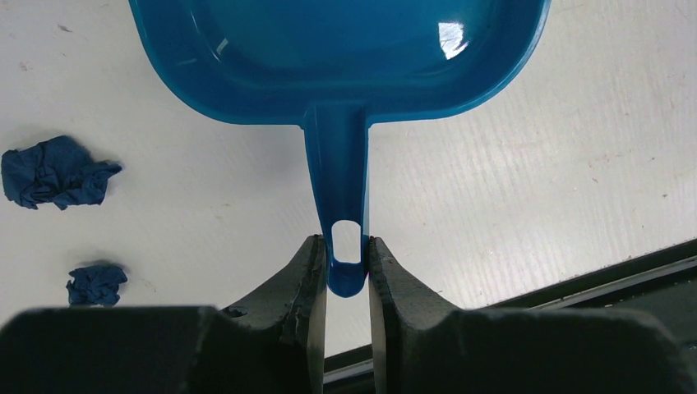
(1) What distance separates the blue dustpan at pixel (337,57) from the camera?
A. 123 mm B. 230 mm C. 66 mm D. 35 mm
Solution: A. 123 mm
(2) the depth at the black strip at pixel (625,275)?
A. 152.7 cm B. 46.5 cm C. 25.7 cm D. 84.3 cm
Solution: C. 25.7 cm
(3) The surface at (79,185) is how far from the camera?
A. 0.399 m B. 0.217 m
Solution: B. 0.217 m
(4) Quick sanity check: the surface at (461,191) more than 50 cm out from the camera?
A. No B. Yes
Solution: A. No
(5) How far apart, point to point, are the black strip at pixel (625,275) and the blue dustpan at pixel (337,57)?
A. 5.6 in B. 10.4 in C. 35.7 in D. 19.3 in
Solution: B. 10.4 in
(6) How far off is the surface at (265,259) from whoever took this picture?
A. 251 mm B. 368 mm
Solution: A. 251 mm
